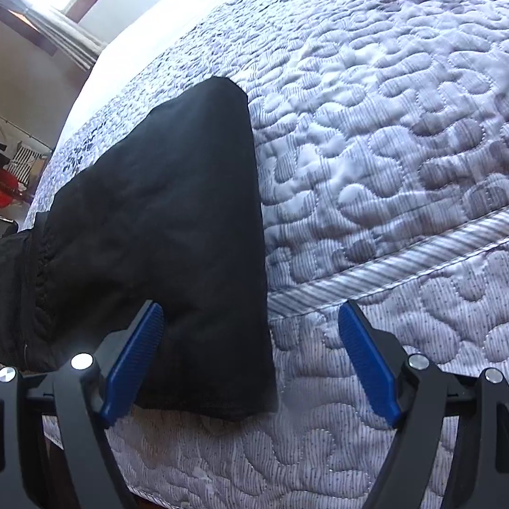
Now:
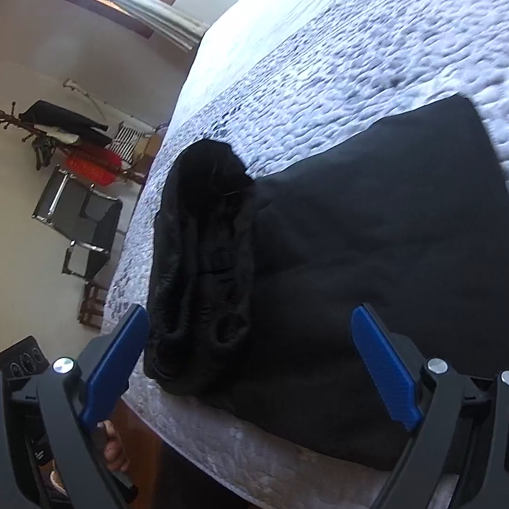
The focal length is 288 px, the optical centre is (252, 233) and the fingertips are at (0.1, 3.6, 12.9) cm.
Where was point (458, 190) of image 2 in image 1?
[182, 147]
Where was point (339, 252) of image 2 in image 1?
[103, 214]
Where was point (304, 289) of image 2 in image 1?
[81, 248]
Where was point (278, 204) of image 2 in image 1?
[82, 189]
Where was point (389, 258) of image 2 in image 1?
[128, 210]
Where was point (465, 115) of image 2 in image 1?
[213, 91]
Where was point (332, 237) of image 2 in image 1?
[102, 204]
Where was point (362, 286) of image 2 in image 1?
[110, 235]
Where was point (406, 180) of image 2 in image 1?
[151, 149]
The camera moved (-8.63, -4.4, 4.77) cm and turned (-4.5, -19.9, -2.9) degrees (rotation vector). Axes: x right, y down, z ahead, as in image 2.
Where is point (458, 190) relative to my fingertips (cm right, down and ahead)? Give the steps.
Same point in image 1: (182, 147)
Lens distortion: too large to triangulate
Depth by eye ~ 11.7 cm
Right of the camera ~ 10.4 cm
Down from the camera ~ -2.2 cm
From the fingertips = (right, down, depth) - fingertips = (10.4, -2.2, 11.7) - (0.1, 3.6, 12.9) = (10.3, -5.8, -1.2) cm
Is that point where the fingertips would close? no
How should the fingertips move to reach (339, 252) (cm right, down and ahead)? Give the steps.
Same point in image 1: (103, 214)
Lens distortion: too large to triangulate
Depth by eye ~ 16.1 cm
Right of the camera = (x - centre x) * depth / focal length = (339 - 252) * 16.1 / 288 = 4.9 cm
Down from the camera = (y - centre y) * depth / focal length = (252 - 233) * 16.1 / 288 = 1.1 cm
From the fingertips = (right, down, depth) - fingertips = (4.9, 1.1, 16.1) - (0.1, 3.6, 12.9) = (4.8, -2.5, 3.2) cm
Is that point where the fingertips would close? no
